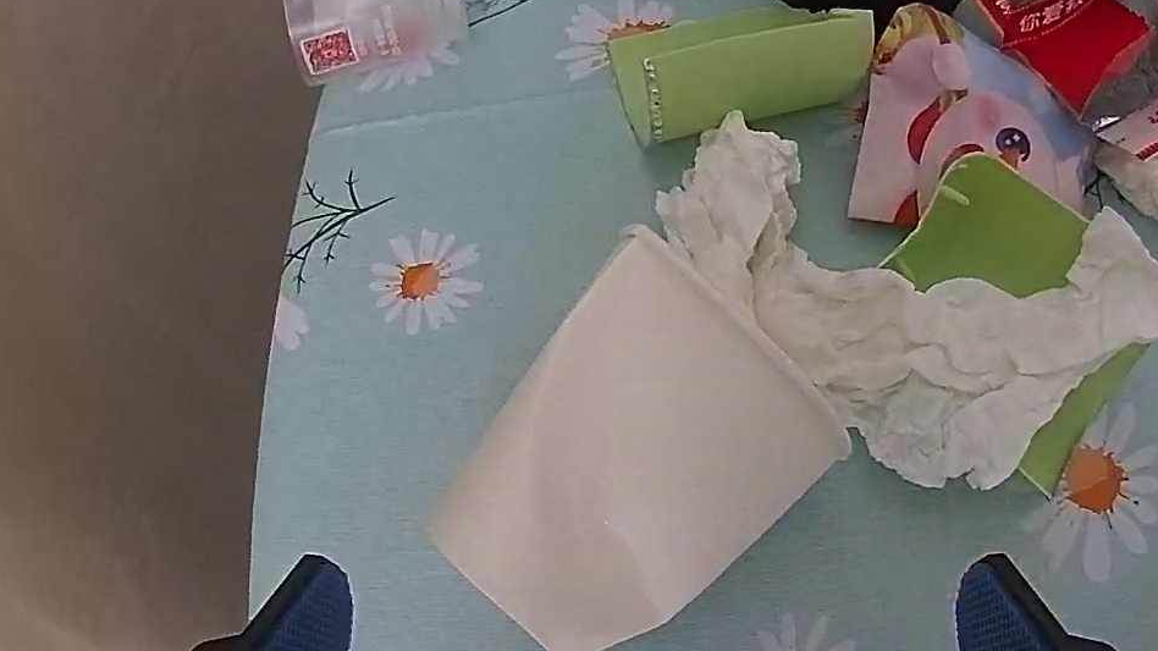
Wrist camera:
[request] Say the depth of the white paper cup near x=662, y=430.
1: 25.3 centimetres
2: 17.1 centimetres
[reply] 2
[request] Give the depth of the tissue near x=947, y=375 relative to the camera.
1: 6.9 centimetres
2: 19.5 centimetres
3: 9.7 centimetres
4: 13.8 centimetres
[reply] 2
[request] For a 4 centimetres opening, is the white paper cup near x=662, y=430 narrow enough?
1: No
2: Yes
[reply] 1
